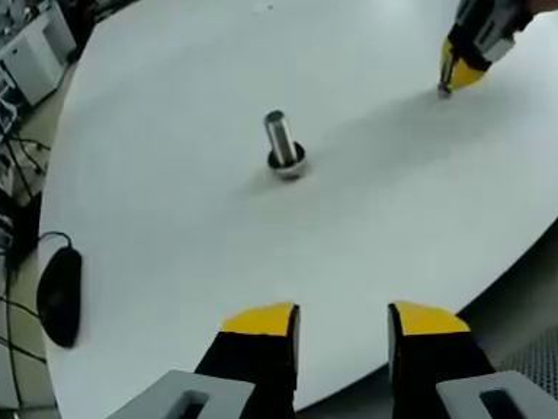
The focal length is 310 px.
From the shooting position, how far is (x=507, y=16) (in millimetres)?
169

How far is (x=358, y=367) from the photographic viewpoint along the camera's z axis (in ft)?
0.646

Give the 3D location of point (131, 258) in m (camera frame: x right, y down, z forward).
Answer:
(-0.153, 0.053, 0.288)

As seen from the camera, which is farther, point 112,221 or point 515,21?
point 112,221

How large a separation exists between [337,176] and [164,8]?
2.491ft

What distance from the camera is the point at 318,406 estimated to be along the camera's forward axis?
19.0 centimetres

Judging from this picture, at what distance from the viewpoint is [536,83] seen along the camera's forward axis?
0.280 meters

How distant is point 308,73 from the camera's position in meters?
0.370

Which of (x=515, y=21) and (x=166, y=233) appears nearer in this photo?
(x=515, y=21)

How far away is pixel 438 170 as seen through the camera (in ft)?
0.845

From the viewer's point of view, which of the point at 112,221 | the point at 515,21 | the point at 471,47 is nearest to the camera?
the point at 515,21

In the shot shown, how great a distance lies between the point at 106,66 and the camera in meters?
0.558

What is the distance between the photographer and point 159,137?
0.371m

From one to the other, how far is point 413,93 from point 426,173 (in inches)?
4.61

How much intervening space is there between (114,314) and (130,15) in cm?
90.0

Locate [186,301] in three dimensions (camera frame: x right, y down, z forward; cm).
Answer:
(-8.2, 8.1, 25.3)

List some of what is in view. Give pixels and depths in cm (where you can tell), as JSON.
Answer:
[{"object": "short threaded steel stud", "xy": [281, 143], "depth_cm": 25.7}, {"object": "black mouse", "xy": [60, 296]}, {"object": "white table", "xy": [233, 47], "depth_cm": 45.1}]

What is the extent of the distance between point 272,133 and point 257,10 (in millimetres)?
423
